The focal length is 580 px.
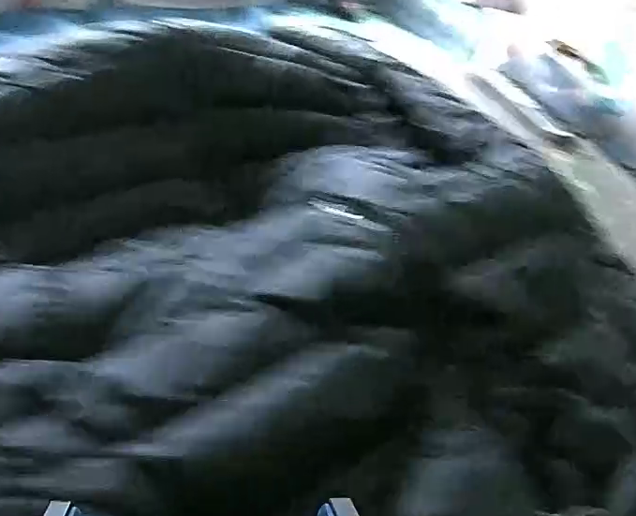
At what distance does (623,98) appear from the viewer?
1467 millimetres

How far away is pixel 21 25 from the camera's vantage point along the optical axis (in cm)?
134.7

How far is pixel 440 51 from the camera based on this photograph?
176.1cm

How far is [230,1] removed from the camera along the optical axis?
1.675 metres

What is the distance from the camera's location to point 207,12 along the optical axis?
1641 millimetres

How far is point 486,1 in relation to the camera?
1723 millimetres

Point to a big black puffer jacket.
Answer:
[159,292]
